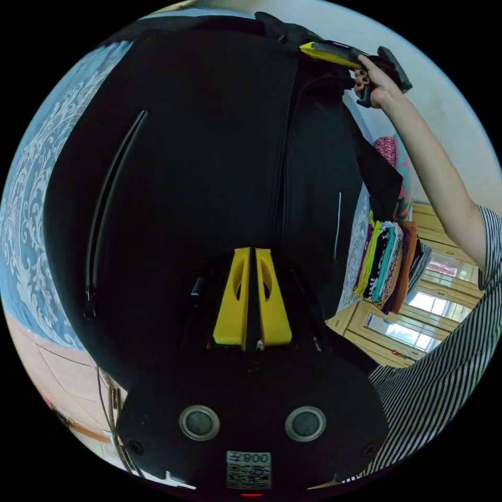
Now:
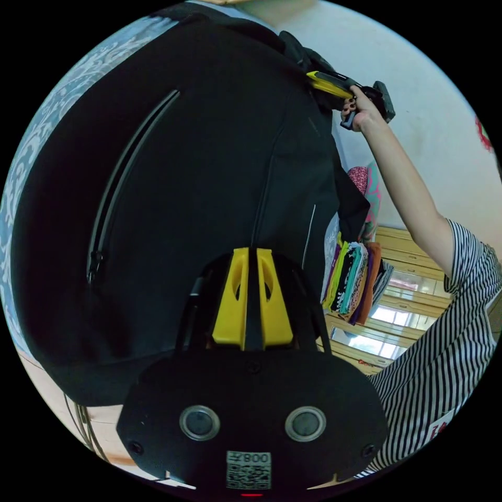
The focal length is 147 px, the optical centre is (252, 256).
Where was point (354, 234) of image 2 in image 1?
[387, 212]
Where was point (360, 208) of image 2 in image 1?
[391, 183]
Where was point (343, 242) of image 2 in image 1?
[376, 222]
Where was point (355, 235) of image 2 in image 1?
[389, 213]
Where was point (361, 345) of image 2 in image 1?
[399, 333]
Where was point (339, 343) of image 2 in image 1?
[374, 332]
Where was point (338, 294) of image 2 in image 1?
[371, 280]
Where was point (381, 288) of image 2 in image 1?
[419, 273]
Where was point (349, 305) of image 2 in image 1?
[382, 292]
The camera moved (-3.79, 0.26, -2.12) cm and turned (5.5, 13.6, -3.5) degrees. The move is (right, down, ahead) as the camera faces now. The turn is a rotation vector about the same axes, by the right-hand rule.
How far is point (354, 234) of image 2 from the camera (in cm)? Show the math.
In image 1: (387, 212)
Lens distortion: too large to triangulate
Depth ≈ 64.9 cm
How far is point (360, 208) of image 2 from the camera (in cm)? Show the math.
In image 1: (391, 183)
Lens distortion: too large to triangulate
Depth ≈ 58.8 cm
